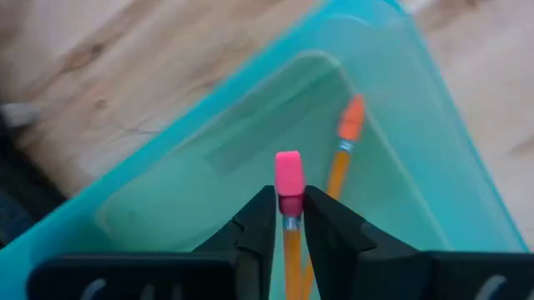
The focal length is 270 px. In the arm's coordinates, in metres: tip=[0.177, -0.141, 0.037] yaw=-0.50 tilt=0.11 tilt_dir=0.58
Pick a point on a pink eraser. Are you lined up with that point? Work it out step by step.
Pink eraser: at (289, 182)
Where the gripper would land: (293, 199)
Gap right in the picture ~ -0.003 m
Gap up in the picture ~ 0.009 m
Picture right, in the arm's axes = (cos(yaw), sin(yaw)) = (cos(-0.50), sin(-0.50)) = (0.878, -0.479)
Picture up, in the arm's axes = (-sin(yaw), cos(yaw)) = (0.479, 0.878)
Move = gap right * picture right + gap up * picture up = -0.003 * (0.878, -0.479) + 0.009 * (0.479, 0.878) = (0.002, 0.009) m
New position = tip + move = (0.177, -0.141) + (0.002, 0.009) = (0.179, -0.132) m
Distance to move = sqrt(0.002**2 + 0.009**2) = 0.009 m
Lined up (within 0.02 m)? 0.009 < 0.02, so yes
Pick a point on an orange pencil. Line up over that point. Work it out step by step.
Orange pencil: at (351, 124)
Where the gripper would land: (293, 199)
Gap right in the picture ~ 0.040 m
Gap up in the picture ~ 0.022 m
Picture right, in the arm's axes = (cos(yaw), sin(yaw)) = (cos(-0.50), sin(-0.50)) = (0.878, -0.479)
Picture up, in the arm's axes = (-sin(yaw), cos(yaw)) = (0.479, 0.878)
Move = gap right * picture right + gap up * picture up = 0.040 * (0.878, -0.479) + 0.022 * (0.479, 0.878) = (0.046, 0.000) m
New position = tip + move = (0.177, -0.141) + (0.046, 0.000) = (0.223, -0.141) m
Distance to move = sqrt(0.046**2 + 0.000**2) = 0.046 m
Lined up to begin with (within 0.02 m)? 0.046 >= 0.02, so no
